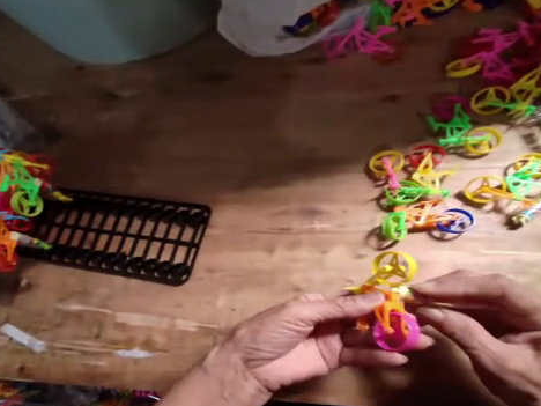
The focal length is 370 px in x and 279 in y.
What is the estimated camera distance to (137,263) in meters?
0.348

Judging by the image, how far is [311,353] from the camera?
0.238m

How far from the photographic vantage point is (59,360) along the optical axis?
0.311 meters

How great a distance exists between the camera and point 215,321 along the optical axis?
317mm

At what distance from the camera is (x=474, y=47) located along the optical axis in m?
0.414

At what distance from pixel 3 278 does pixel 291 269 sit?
302 mm

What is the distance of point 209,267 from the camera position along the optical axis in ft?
1.118

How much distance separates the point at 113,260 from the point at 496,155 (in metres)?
0.381

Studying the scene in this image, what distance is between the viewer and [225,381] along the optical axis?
216 millimetres

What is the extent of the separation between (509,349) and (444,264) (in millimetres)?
127

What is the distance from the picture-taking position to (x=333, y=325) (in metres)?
0.254

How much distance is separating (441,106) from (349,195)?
13.8 cm

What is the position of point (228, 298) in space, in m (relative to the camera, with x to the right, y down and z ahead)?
(-0.039, 0.116, 0.326)

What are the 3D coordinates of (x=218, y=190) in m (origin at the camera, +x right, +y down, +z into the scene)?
(-0.052, -0.014, 0.375)

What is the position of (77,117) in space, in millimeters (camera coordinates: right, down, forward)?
(-221, -125, 443)

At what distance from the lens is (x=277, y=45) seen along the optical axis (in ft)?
1.379

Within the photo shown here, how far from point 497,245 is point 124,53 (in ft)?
1.515

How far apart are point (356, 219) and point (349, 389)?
0.193 m
